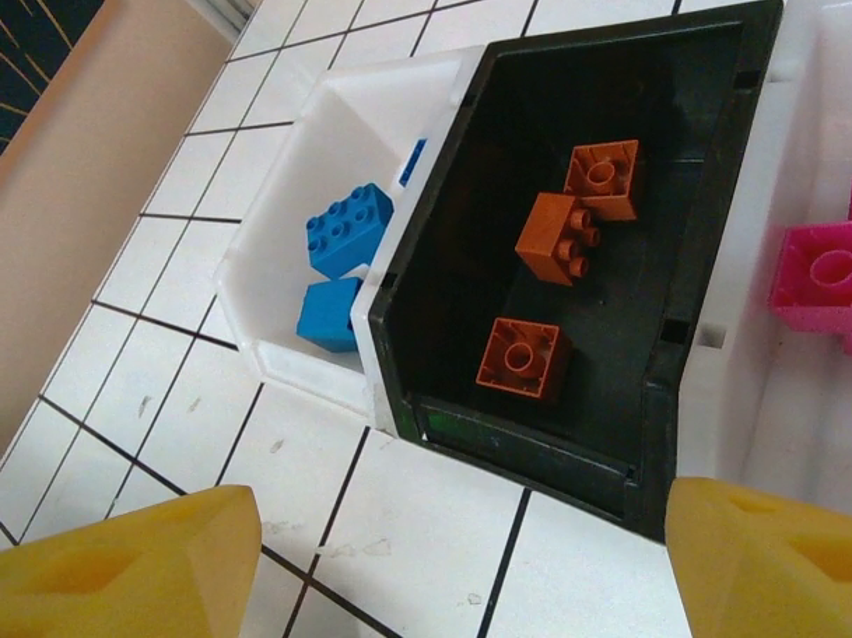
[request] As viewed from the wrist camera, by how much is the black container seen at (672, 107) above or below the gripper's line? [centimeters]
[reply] up by 4.5 centimetres
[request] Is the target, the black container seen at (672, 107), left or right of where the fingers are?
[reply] right
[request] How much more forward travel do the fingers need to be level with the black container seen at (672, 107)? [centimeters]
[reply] 17.8 centimetres
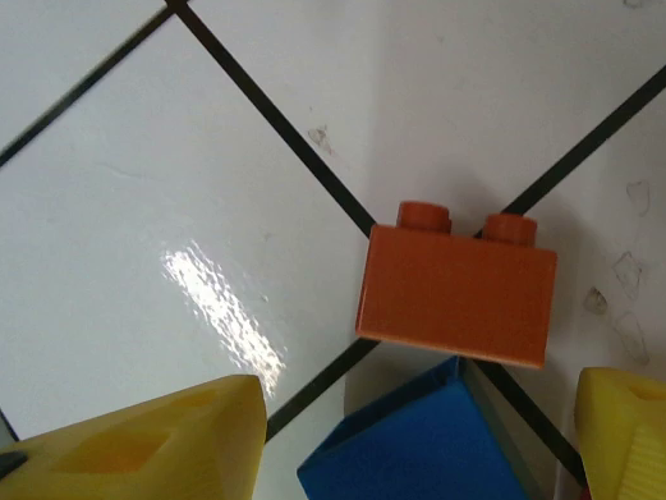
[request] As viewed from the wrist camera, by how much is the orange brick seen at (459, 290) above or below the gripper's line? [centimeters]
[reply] up by 2.3 centimetres
